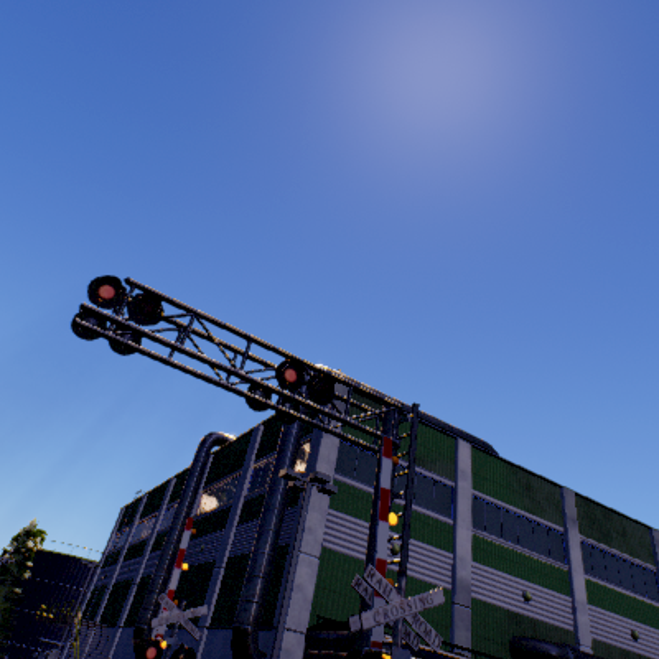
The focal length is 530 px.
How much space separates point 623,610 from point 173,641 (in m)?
24.6

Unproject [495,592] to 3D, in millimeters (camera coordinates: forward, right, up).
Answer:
(26576, 7840, -12326)

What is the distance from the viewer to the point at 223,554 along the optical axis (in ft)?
93.8

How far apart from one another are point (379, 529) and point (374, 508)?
167 centimetres

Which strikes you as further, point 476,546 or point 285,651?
point 476,546

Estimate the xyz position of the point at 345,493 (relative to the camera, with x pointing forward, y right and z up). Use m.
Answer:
(24.31, 0.73, -7.18)

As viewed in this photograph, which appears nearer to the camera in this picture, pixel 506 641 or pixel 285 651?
pixel 285 651

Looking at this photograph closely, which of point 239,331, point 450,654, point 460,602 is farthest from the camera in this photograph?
point 460,602

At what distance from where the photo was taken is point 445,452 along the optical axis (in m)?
28.3

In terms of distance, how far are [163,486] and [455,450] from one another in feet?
91.8

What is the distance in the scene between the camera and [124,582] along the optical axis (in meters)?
43.9

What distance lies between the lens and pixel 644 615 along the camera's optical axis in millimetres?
31447

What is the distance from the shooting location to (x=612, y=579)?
3140 centimetres

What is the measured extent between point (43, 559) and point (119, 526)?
22033mm

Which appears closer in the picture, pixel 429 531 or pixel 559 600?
pixel 429 531

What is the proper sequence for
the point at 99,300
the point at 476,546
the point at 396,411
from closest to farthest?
the point at 99,300 → the point at 396,411 → the point at 476,546

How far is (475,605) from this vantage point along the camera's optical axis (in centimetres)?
2569

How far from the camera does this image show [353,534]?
23784mm

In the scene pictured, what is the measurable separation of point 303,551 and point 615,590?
1980 centimetres

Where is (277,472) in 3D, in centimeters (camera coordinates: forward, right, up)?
(2397, -221, -617)

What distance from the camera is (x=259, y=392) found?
13.0m

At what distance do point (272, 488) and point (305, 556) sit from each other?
298 cm

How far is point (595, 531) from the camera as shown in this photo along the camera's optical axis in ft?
105
